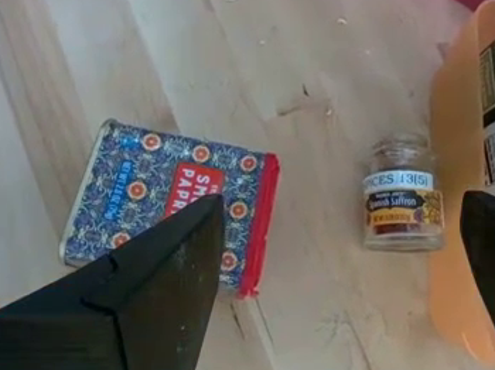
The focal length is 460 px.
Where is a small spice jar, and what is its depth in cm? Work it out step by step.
Pixel: (405, 202)
Endpoints: (364, 194), (440, 192)
Size in the image = √((440 − 364)² + (194 − 192)²) = 76 px
Physical size ≈ 3.9 cm
Depth = focal length × physical size ÷ size in the image = 460 × 3.9 ÷ 76 = 23.6 cm
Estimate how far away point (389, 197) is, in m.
0.231
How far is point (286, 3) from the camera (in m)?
0.300
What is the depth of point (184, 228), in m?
0.086
